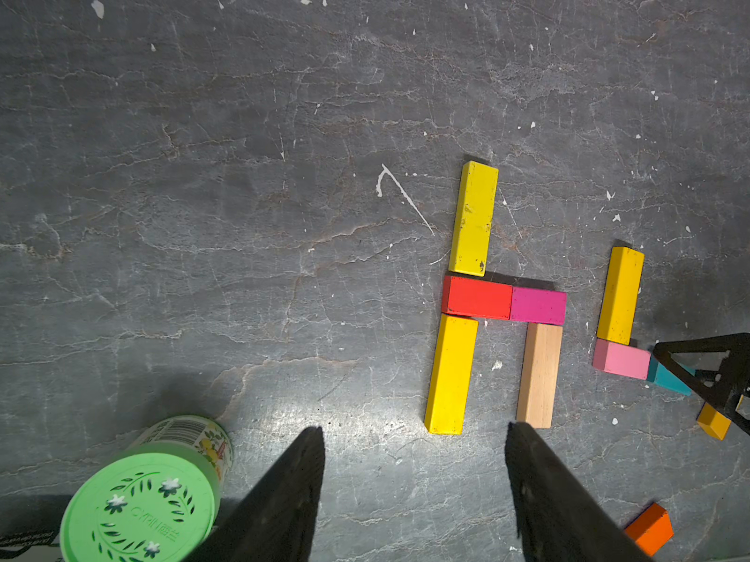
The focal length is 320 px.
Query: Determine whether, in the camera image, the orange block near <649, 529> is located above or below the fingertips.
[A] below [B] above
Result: [A]
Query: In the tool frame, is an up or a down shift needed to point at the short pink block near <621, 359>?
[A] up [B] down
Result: [B]
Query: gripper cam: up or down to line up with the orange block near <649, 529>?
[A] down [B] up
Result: [A]
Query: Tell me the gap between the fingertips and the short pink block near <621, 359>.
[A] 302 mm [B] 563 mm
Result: [A]
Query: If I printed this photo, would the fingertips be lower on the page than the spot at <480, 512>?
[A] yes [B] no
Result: [B]
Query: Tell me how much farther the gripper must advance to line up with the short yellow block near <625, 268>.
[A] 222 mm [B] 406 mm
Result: [A]
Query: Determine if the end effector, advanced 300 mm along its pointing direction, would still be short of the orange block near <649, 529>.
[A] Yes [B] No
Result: [B]
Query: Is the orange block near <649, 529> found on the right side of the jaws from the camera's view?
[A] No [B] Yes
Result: [B]
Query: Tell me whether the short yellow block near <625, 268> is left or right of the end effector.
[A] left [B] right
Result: [B]
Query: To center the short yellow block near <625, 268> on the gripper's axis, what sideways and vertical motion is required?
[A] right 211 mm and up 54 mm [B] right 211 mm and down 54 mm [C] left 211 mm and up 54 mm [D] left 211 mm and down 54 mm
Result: [B]
